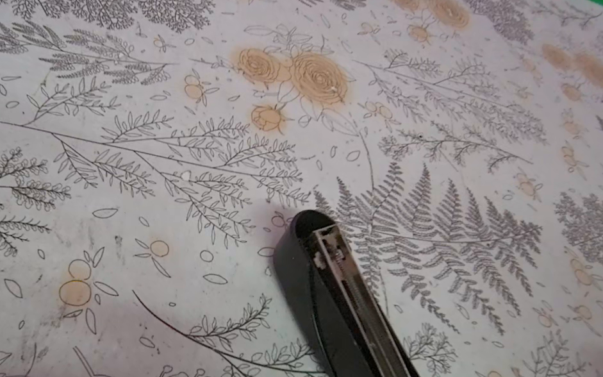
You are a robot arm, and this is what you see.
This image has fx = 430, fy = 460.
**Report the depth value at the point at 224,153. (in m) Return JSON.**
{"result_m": 0.234}

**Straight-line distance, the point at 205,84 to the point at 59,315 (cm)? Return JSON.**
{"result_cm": 15.1}

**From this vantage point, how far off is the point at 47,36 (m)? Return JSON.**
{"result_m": 0.222}

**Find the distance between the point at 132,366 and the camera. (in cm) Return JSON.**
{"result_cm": 15.4}

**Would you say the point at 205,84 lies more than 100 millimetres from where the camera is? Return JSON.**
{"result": true}

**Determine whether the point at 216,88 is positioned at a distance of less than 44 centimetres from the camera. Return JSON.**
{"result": true}

